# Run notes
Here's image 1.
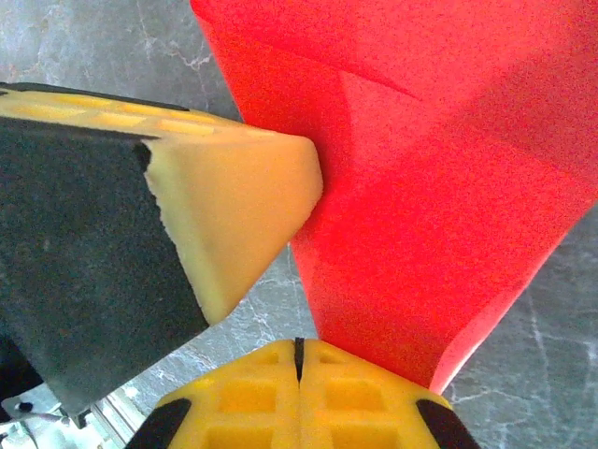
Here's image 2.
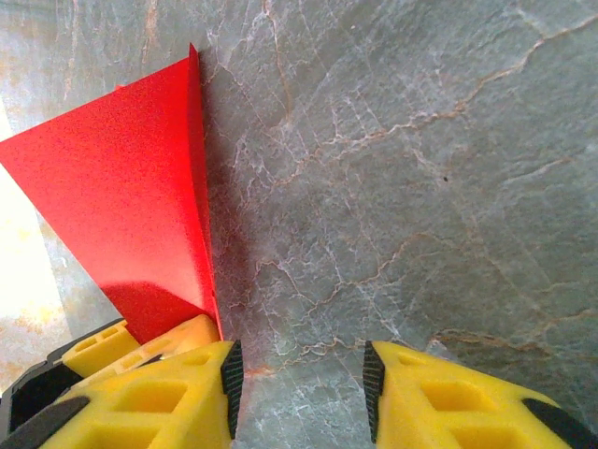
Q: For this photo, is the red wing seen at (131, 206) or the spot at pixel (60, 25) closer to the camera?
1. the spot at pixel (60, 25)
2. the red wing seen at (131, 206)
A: 2
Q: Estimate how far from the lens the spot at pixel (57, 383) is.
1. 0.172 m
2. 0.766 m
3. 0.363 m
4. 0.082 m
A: 1
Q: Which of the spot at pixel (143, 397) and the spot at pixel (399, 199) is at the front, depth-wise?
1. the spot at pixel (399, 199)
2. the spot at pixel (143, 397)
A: 2
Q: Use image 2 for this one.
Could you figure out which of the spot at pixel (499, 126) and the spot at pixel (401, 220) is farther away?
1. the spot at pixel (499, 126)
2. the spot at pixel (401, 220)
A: 2
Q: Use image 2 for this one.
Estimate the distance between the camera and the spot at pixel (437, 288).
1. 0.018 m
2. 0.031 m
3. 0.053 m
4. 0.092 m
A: 4
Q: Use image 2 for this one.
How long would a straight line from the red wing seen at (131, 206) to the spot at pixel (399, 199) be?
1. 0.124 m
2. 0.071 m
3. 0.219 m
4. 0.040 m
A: 1
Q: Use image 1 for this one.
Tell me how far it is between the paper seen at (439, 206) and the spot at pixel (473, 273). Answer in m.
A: 0.014 m
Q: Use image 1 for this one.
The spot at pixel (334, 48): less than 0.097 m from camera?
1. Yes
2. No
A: 1
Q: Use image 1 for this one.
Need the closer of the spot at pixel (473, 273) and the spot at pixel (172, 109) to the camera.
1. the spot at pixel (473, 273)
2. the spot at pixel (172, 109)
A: 1
